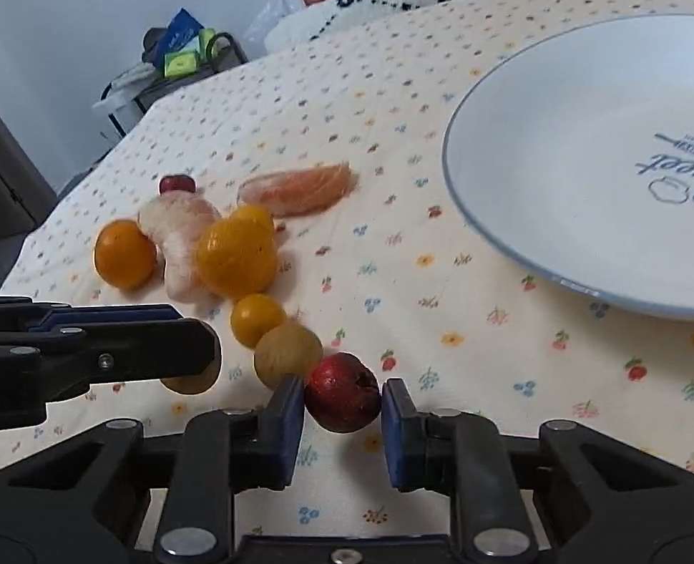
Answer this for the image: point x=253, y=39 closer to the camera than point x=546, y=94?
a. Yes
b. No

b. No

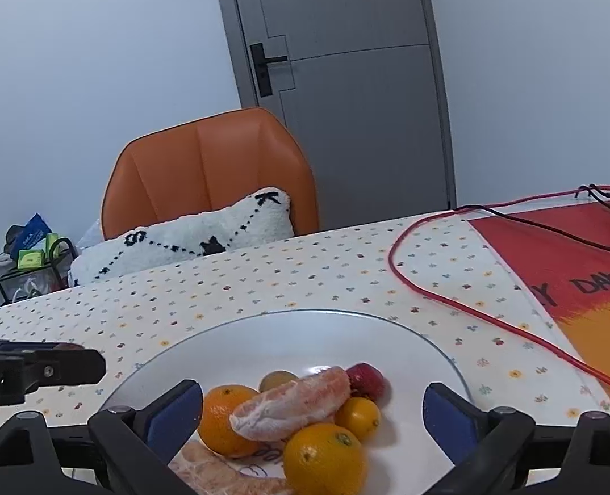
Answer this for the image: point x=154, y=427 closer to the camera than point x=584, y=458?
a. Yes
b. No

b. No

